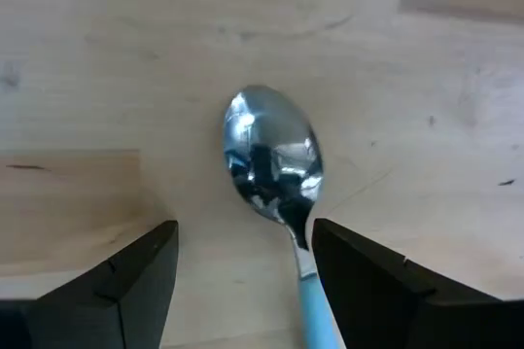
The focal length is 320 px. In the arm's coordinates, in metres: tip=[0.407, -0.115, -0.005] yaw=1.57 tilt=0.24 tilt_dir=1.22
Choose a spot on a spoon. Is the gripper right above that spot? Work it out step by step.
Spoon: at (274, 158)
Spot straight below the gripper: (240, 219)
Offset right in the picture ≈ 0.006 m
Offset up in the picture ≈ 0.029 m
Picture right, in the arm's axes = (cos(yaw), sin(yaw)) = (cos(1.57), sin(1.57)) = (0.001, 1.000)
Picture up, in the arm's axes = (-sin(yaw), cos(yaw)) = (-1.000, 0.001)
Move = offset right × picture right + offset up × picture up = 0.006 × (0.001, 1.000) + 0.029 × (-1.000, 0.001) = (-0.029, 0.006) m
New position = tip + move = (0.407, -0.115) + (-0.029, 0.006) = (0.378, -0.109) m
Length of the move = √((-0.029)² + 0.006²) = 0.030 m
Lined up (within 0.02 m)? 0.030 ≥ 0.02, so no
